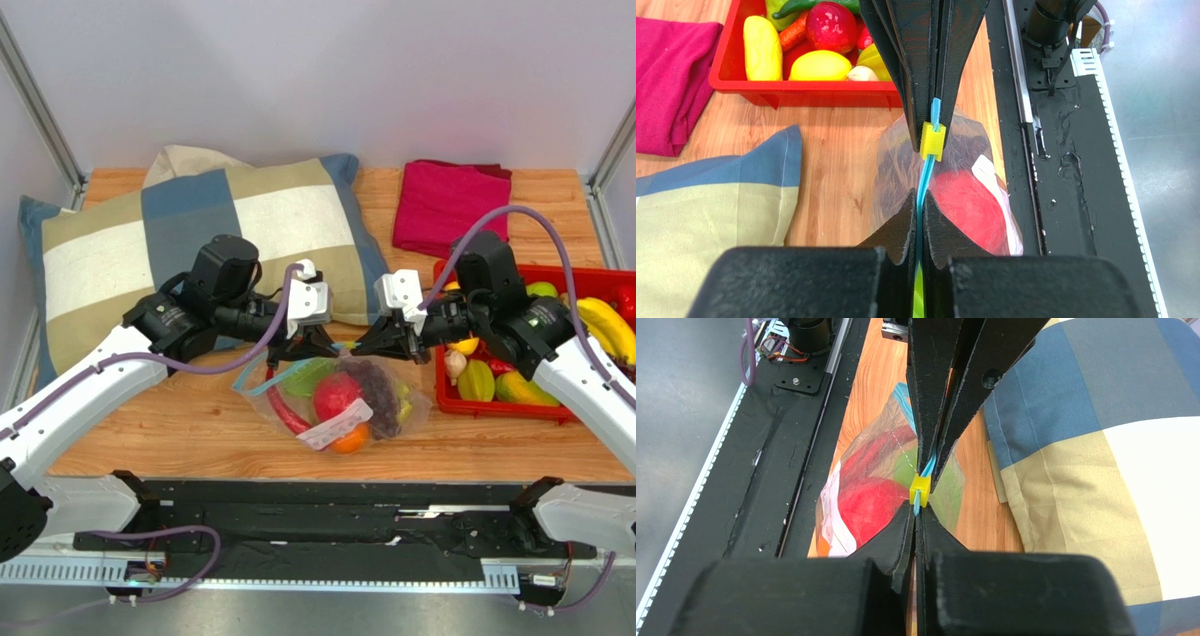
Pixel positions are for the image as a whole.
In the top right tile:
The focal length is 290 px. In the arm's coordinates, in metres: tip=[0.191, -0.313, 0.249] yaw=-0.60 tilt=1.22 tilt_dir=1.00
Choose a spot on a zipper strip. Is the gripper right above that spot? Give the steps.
Zipper strip: pixel (919, 202)
Going straight down, the gripper lands at: (936, 237)
Offset right in the image ~ 0.001 m
Offset up in the image ~ -0.007 m, after correcting for the viewing angle (in raw pixels, the point is above the landing spot)
Image right, in the arm's axes = (cos(yaw), sin(yaw)) = (cos(-0.60), sin(-0.60)) = (0.825, -0.565)
Image up, in the arm's axes = (-sin(yaw), cos(yaw)) = (0.565, 0.825)
Move = offset right * image right + offset up * image up = 0.001 * (0.825, -0.565) + (-0.007) * (0.565, 0.825) = (-0.003, -0.006) m
Target = tip + move = (0.191, -0.313) + (-0.003, -0.006) = (0.188, -0.319) m
Distance to move = sqrt((-0.003)**2 + (-0.006)**2) = 0.007 m
Lined up (within 0.02 m)? 0.007 < 0.02, so yes
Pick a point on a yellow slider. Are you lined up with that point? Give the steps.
Yellow slider: pixel (932, 141)
Going straight down, the gripper lands at: (936, 237)
Offset right in the image ~ 0.008 m
Offset up in the image ~ 0.015 m
Image right, in the arm's axes = (cos(yaw), sin(yaw)) = (cos(-0.60), sin(-0.60)) = (0.825, -0.565)
Image up, in the arm's axes = (-sin(yaw), cos(yaw)) = (0.565, 0.825)
Move = offset right * image right + offset up * image up = 0.008 * (0.825, -0.565) + 0.015 * (0.565, 0.825) = (0.015, 0.008) m
Target = tip + move = (0.191, -0.313) + (0.015, 0.008) = (0.206, -0.305) m
Distance to move = sqrt(0.015**2 + 0.008**2) = 0.017 m
Lined up (within 0.02 m)? 0.017 < 0.02, so yes
